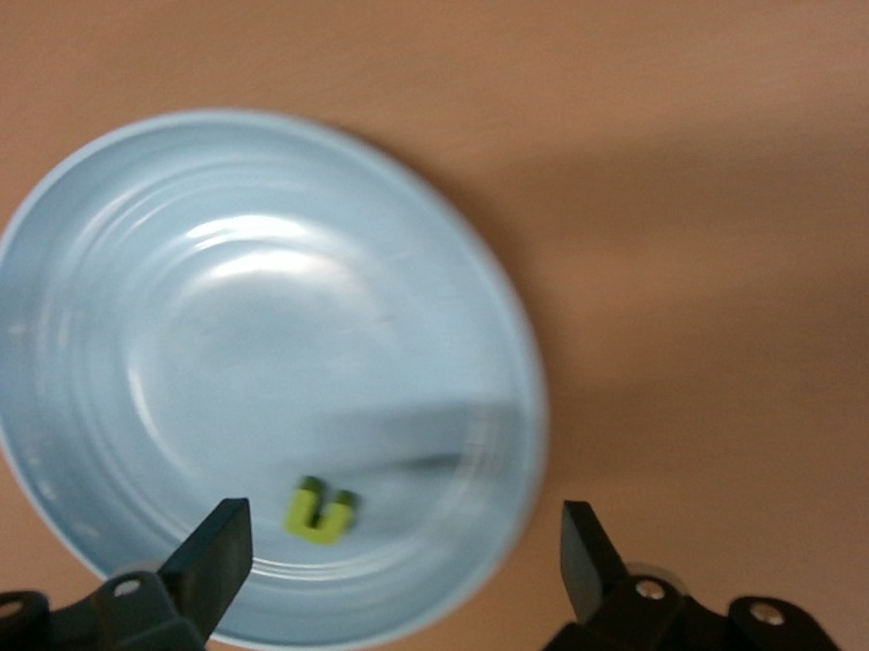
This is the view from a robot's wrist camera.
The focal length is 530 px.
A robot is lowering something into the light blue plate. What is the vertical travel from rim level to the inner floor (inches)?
0.9 inches
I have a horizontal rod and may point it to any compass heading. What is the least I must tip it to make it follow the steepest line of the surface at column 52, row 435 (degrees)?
41 degrees
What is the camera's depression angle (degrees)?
73 degrees
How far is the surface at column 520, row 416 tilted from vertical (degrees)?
39 degrees
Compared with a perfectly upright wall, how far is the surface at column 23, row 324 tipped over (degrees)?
37 degrees
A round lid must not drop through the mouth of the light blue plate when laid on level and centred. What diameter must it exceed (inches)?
7.5 inches
